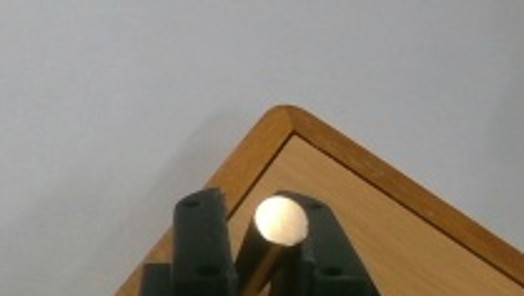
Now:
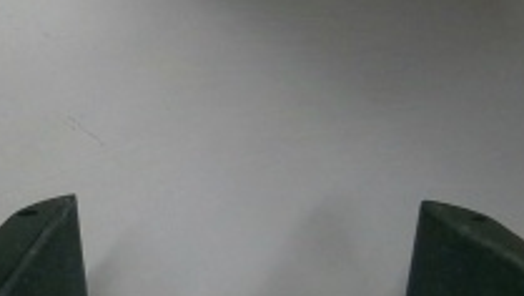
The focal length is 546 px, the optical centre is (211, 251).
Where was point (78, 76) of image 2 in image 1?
out of view
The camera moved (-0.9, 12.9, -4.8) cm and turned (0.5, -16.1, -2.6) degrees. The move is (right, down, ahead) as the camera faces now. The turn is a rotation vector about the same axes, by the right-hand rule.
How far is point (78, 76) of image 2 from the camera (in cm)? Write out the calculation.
In image 1: out of view, so can't triangulate
Depth ≈ 13.7 cm
